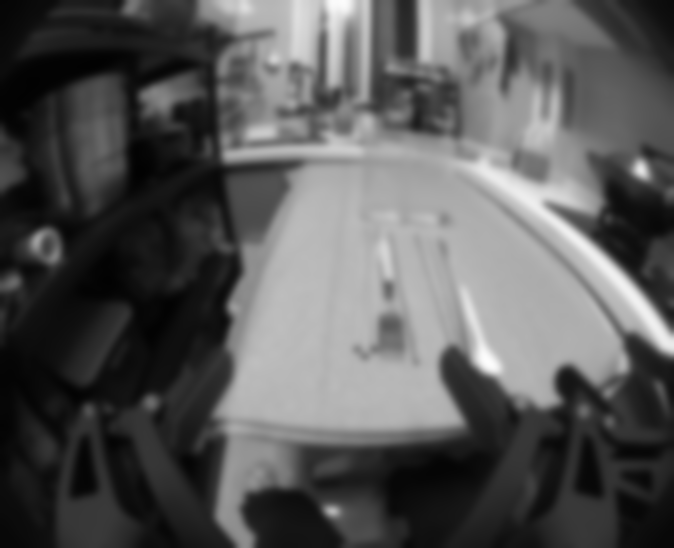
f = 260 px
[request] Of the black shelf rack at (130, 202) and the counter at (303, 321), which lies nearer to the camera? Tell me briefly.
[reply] The counter, by the look of it.
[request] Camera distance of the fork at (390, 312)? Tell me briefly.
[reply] About 25.3 cm from the camera.
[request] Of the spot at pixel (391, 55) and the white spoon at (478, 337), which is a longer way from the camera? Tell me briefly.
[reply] Looks like the spot at pixel (391, 55).
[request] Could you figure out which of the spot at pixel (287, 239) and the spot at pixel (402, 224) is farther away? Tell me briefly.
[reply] The spot at pixel (402, 224), I'd say.
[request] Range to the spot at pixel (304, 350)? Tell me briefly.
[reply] Maybe 21.3 cm.
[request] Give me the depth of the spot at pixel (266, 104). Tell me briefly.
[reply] I'd estimate 113.2 cm.
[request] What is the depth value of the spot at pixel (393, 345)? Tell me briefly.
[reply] Around 22.1 cm.
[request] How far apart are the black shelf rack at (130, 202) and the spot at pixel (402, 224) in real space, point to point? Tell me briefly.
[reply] It comes to 55.9 cm.
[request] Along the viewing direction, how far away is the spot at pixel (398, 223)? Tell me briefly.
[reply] Its depth is about 42.8 cm.
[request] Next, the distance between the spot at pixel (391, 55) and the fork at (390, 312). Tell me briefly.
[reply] I'd say 150.6 cm.
